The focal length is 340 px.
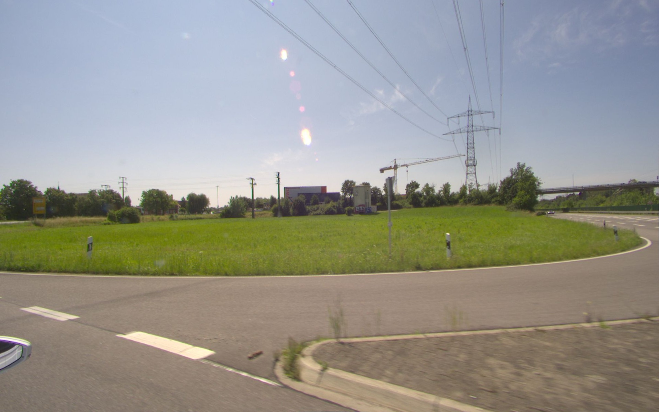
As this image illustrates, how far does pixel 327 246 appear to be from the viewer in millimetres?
18669

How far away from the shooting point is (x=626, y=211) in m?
73.0

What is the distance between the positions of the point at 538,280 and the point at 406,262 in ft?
12.1

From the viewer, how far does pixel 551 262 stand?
11335 millimetres

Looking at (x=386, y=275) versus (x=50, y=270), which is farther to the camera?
(x=50, y=270)

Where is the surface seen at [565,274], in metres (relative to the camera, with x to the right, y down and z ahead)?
(6.11, 1.56, 8.75)

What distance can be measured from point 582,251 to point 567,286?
299 inches

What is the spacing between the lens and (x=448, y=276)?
867 cm

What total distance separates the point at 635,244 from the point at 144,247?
83.1ft

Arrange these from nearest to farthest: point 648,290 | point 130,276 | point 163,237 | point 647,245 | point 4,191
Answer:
point 648,290 → point 130,276 → point 647,245 → point 163,237 → point 4,191

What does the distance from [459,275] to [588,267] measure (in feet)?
14.4

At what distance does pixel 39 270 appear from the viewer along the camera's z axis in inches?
398

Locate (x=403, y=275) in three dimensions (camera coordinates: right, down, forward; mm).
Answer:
(1965, 1624, 9000)

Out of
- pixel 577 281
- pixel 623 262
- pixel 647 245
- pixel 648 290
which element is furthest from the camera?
pixel 647 245

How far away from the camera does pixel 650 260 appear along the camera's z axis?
11.2 metres

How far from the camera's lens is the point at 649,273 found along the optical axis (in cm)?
872

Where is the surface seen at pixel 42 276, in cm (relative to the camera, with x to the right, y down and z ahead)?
(-779, 167, 914)

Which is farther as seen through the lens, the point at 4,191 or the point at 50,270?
the point at 4,191

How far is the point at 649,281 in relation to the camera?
761 centimetres

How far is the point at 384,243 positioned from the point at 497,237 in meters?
9.45

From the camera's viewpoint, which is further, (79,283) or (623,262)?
(623,262)

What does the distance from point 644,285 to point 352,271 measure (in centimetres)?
650

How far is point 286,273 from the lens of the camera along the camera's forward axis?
30.9 feet
